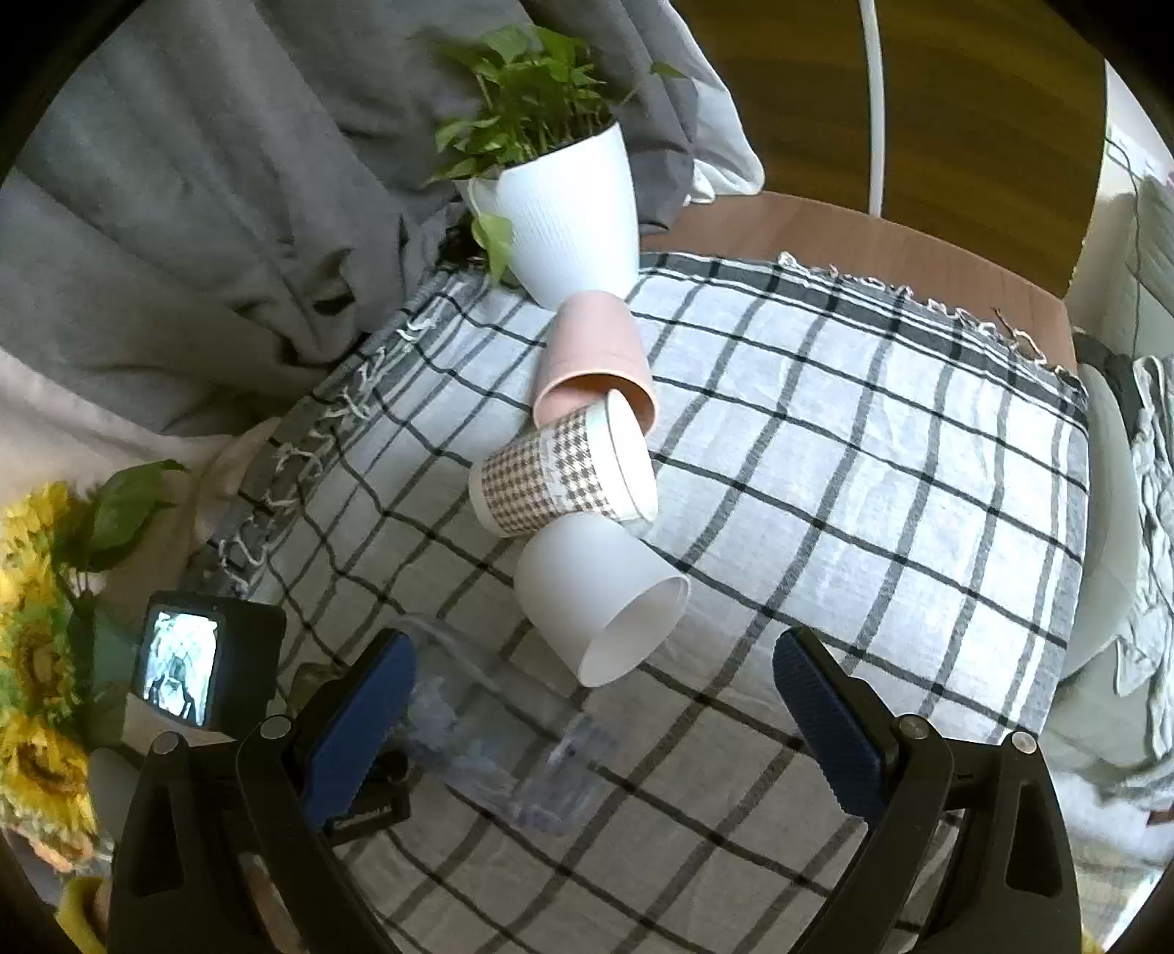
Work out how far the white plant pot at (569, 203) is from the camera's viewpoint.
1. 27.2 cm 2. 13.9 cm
1. 27.2 cm

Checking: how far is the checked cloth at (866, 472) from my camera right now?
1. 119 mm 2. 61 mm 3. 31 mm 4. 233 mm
4. 233 mm

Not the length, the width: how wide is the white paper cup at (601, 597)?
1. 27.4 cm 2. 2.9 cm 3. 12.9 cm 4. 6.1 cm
4. 6.1 cm

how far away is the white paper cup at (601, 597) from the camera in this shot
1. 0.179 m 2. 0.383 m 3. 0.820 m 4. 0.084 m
1. 0.179 m

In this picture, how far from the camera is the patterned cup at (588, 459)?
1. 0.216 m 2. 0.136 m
1. 0.216 m

